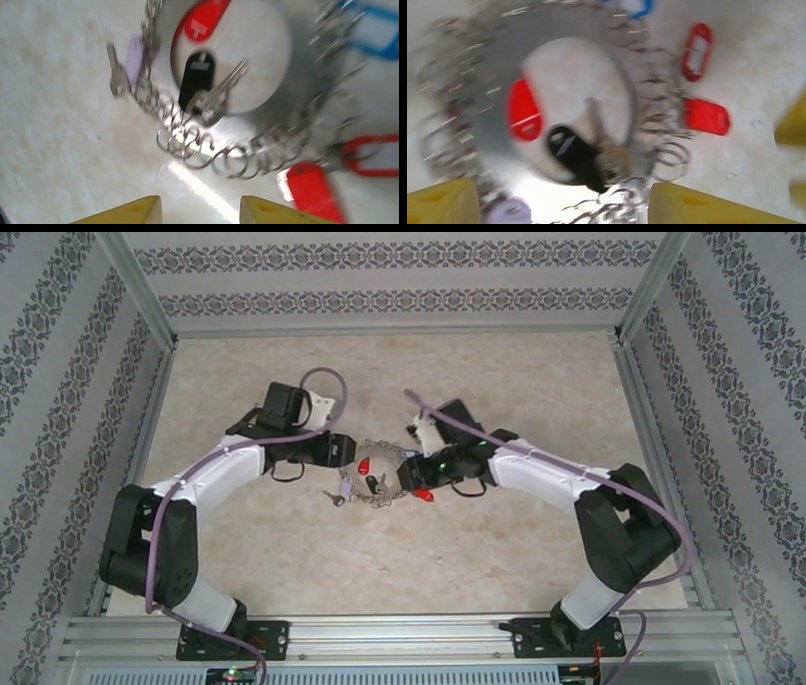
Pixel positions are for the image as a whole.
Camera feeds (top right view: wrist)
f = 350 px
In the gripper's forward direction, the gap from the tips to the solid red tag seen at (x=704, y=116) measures 14.2 cm.
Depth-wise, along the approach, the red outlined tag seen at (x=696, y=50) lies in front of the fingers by 17.3 cm.
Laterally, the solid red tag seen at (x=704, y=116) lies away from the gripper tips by 10.1 cm right.
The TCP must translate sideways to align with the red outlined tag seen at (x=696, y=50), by 9.9 cm right.
